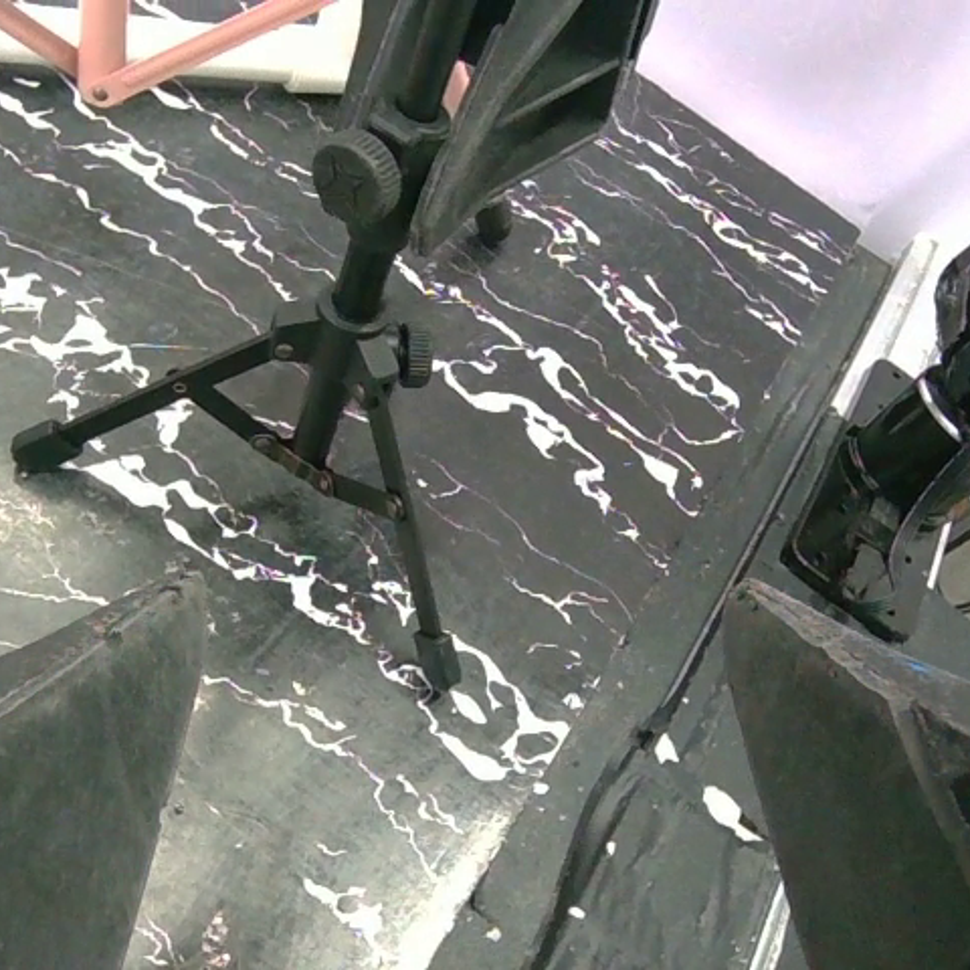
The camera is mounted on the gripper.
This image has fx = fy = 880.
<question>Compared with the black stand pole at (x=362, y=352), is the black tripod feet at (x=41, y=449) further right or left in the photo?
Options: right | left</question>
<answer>left</answer>
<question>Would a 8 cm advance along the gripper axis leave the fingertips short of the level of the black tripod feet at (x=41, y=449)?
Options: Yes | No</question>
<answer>Yes</answer>
